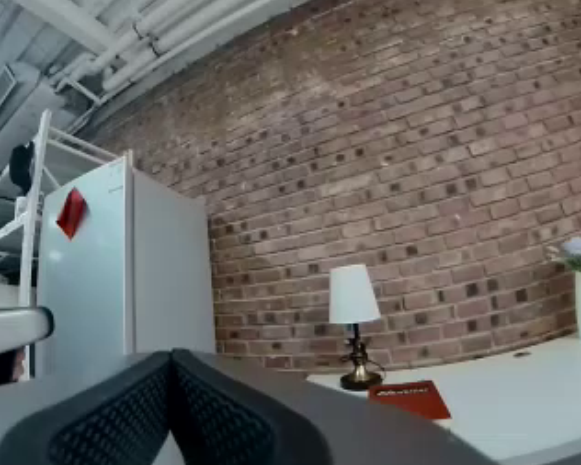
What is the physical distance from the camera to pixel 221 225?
1.311 m

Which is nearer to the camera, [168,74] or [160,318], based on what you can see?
[160,318]

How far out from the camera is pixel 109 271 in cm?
68.0

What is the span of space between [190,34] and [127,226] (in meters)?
1.275

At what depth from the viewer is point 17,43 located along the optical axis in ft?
3.511

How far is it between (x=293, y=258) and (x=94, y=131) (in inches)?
75.11

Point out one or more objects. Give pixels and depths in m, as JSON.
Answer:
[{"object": "lamp", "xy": [348, 309], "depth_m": 0.898}]

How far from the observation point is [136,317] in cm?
69.9

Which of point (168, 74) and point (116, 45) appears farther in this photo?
point (168, 74)

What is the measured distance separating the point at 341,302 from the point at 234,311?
0.515m

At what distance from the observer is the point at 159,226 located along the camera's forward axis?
875 mm

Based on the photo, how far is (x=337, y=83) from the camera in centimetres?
126.2

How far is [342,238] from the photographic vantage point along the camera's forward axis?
3.789ft

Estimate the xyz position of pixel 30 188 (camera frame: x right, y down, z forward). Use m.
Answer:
(-1.077, -0.188, 0.822)

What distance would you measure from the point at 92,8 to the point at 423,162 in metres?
2.067

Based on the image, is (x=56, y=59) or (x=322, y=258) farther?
(x=56, y=59)

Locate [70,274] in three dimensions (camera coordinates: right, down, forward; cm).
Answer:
(-70.5, 15.6, 72.0)

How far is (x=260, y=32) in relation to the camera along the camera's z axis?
144.5 cm
